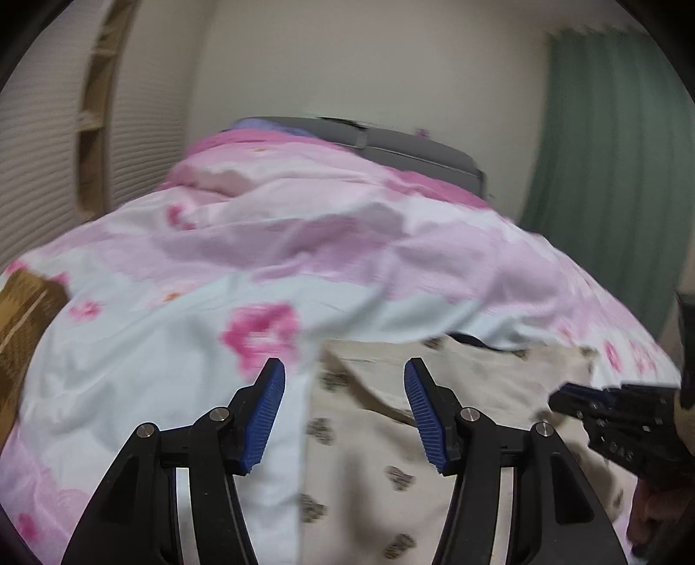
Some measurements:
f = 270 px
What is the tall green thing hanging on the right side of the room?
It is a curtain.
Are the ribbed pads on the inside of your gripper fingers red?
No, the ribbed pads on your gripper fingers are blue.
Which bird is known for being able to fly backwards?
The hummingbird
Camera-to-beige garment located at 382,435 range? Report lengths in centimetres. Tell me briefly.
Roughly 18.0 centimetres from the viewpoint.
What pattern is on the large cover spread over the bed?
It has pink flowers on a pale background with soft lilac patches.
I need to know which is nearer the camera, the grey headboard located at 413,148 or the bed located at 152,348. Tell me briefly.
It's the bed.
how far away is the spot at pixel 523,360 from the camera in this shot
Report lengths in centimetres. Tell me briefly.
I'd estimate 23.2 centimetres.
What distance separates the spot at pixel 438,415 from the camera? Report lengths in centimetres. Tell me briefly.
The spot at pixel 438,415 sits about 7.8 centimetres away.
